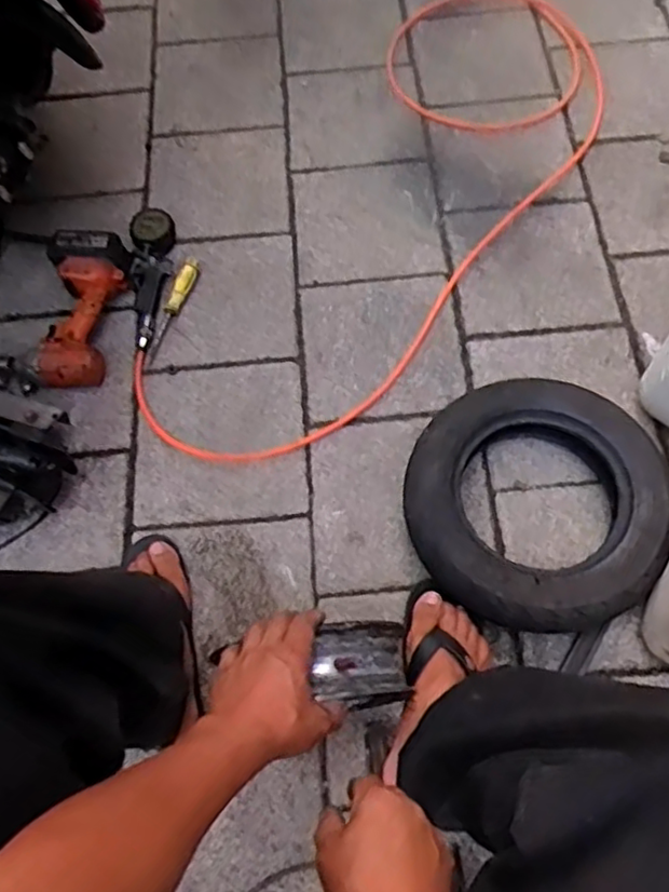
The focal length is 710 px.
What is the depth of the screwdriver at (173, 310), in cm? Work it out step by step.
Edge pixels: (197, 261), (147, 363)
Actual span across the view ≈ 18.0 cm
Span in the image = √((197 - 147)² + (363 - 261)²) = 114 px
Depth = focal length · actual span / span in the image = 710 · 18.0 / 114 = 112.1 cm
